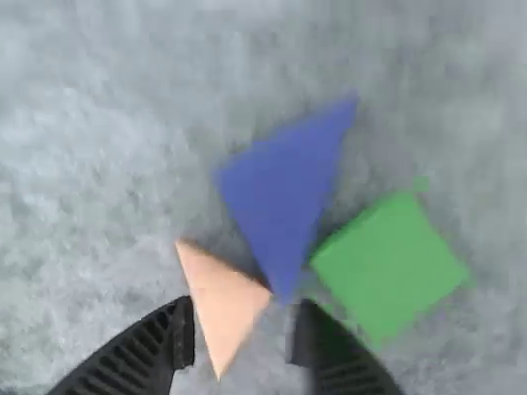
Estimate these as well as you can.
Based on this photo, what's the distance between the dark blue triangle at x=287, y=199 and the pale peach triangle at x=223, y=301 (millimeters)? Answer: 39 mm
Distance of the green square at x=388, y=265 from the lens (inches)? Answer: 5.5 in
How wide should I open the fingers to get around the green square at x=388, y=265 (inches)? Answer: 1.4 in
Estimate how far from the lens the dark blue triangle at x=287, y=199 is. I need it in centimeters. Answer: 14.1 cm
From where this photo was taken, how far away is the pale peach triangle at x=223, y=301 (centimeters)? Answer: 14.9 cm
